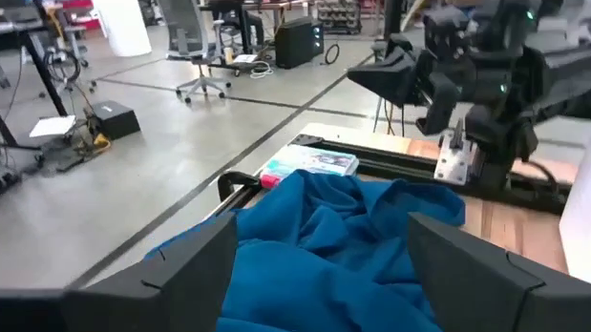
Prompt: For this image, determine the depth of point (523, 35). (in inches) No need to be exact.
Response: Depth: 14 inches.

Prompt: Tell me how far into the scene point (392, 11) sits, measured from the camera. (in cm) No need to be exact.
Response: It's roughly 91 centimeters from the lens.

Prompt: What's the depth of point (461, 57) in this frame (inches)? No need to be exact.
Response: I'd estimate 14 inches.

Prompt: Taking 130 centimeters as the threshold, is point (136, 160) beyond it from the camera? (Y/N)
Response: Y

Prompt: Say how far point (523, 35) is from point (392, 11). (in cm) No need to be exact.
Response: I get 63 centimeters.

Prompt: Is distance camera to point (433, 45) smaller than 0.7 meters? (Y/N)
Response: Y

